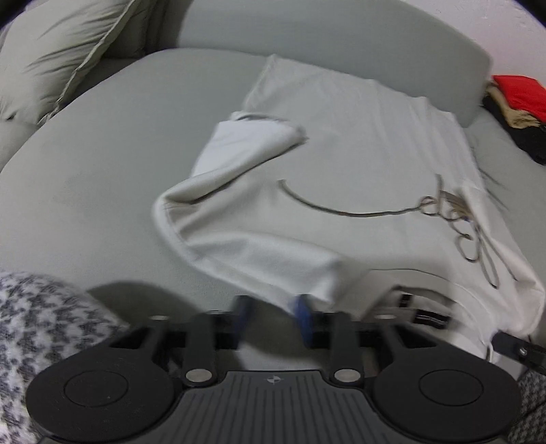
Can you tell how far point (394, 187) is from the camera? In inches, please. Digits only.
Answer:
9.9
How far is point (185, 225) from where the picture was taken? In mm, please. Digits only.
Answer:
153
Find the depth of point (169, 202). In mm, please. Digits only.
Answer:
157
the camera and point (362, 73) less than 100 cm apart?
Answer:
yes
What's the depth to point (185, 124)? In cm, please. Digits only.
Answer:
27.5
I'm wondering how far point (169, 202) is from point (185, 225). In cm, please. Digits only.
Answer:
2.1
